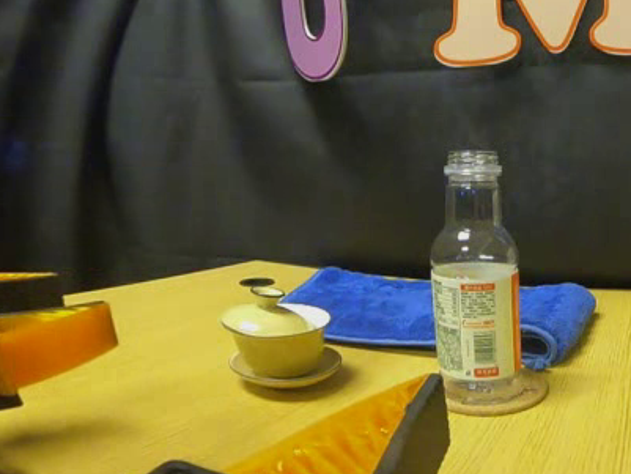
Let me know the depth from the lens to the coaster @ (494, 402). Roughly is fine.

roughly 35 cm

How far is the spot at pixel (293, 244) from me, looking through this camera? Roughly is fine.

roughly 92 cm

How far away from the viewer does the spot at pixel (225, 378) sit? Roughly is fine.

roughly 46 cm

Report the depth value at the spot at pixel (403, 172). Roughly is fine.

roughly 74 cm

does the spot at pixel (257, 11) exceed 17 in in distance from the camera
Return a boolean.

true

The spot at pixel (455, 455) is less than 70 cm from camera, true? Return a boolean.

true

